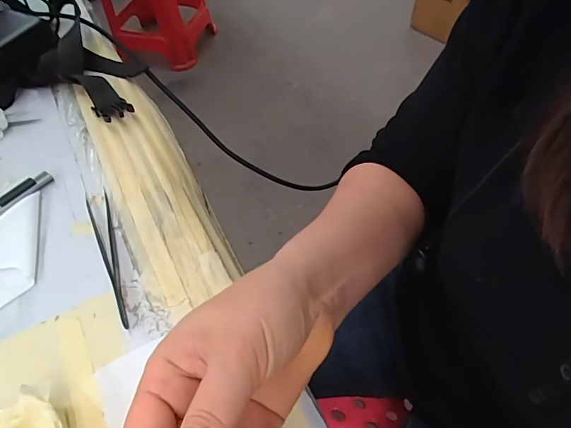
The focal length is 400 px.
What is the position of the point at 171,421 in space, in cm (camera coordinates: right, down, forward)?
(-4.8, 8.7, 16.7)

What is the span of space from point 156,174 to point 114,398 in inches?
6.89

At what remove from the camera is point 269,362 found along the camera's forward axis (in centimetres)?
16.5

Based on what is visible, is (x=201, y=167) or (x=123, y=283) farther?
(x=201, y=167)

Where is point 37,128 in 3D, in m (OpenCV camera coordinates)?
(-0.241, -0.083, 0.387)

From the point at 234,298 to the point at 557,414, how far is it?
0.172 m

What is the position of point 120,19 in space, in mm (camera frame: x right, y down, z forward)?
(-780, -921, 1884)

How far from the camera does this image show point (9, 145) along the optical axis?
1.235ft

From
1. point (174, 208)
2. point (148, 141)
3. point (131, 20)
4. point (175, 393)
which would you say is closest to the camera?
point (175, 393)

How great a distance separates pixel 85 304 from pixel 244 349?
0.166m

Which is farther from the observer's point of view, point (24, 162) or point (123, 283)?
point (24, 162)

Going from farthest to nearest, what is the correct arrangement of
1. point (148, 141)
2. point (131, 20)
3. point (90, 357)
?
point (131, 20), point (148, 141), point (90, 357)

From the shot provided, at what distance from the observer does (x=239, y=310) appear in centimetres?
17.4

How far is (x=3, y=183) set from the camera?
0.350 m

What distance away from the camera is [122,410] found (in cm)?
23.3

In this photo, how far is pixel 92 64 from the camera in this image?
43.9cm

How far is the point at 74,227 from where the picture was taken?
31.7cm

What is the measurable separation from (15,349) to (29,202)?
0.408 feet

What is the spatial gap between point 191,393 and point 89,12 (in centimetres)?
55.7

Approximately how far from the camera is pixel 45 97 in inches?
16.49

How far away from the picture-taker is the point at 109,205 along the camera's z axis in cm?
32.6

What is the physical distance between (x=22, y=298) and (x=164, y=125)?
19.5 centimetres

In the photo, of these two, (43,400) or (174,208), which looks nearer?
(43,400)
